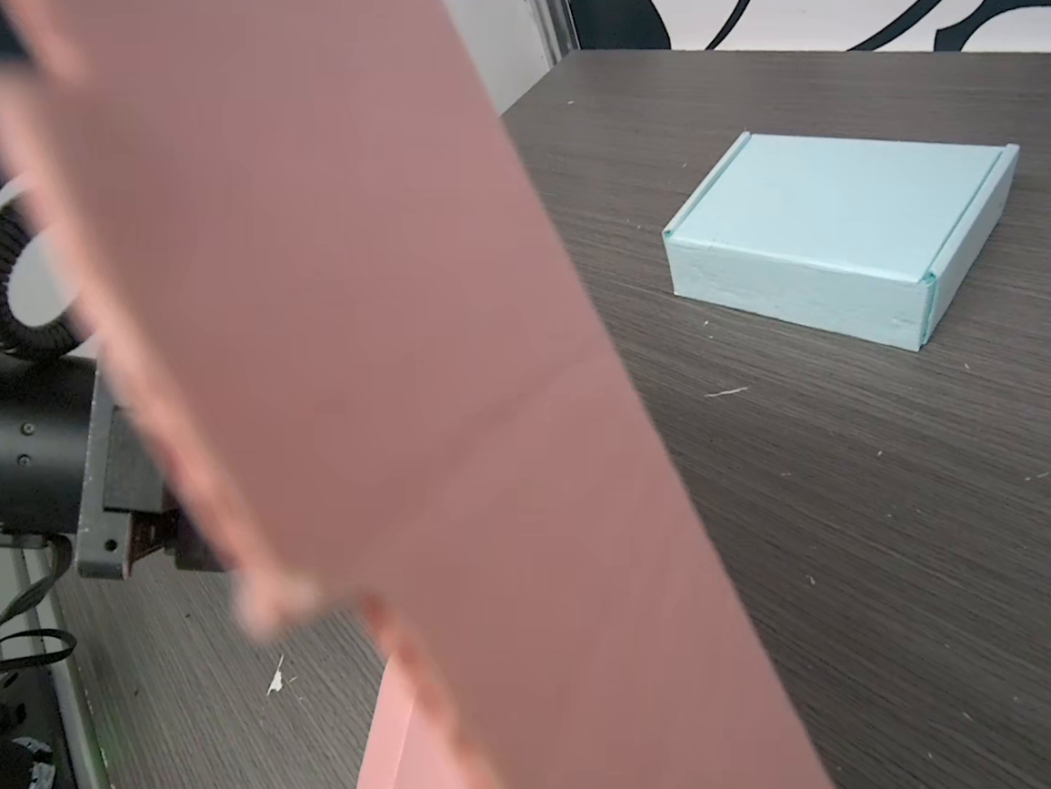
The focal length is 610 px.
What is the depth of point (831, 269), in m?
0.31
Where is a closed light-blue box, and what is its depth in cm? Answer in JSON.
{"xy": [836, 237], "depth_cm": 32.2}
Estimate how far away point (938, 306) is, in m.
0.30
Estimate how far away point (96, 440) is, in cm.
17.1
